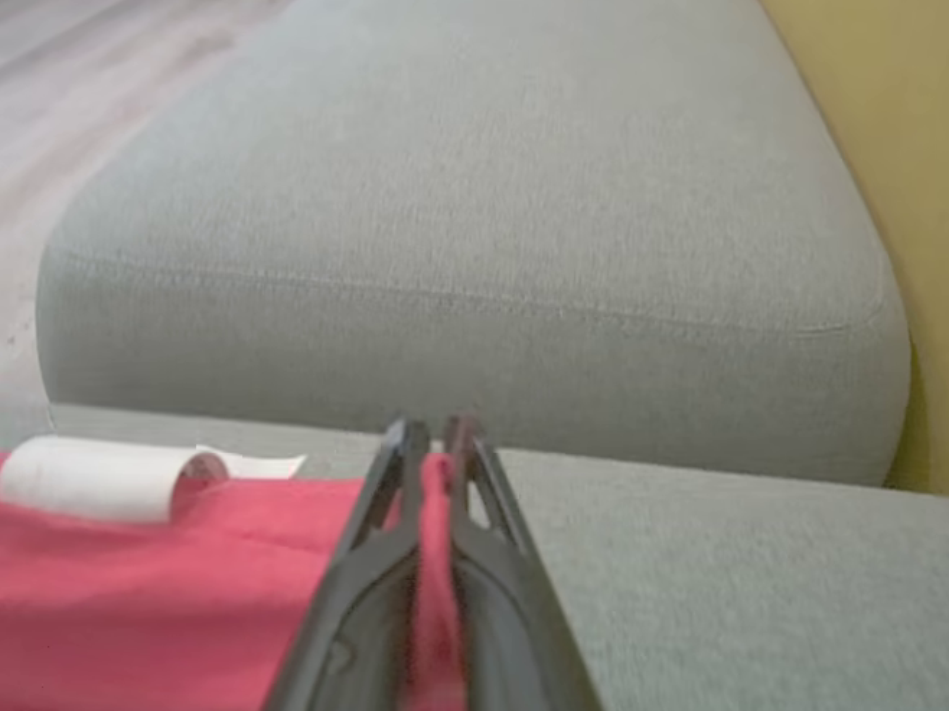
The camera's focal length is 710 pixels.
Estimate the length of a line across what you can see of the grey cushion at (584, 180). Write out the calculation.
Actual size ≈ 49.4 cm
Endpoints: (141, 135), (864, 209)
Size in pixels = √((864 - 141)² + (209 - 135)²) = 727 px
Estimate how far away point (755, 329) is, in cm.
38.0
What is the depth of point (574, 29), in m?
0.626
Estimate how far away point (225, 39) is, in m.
1.777
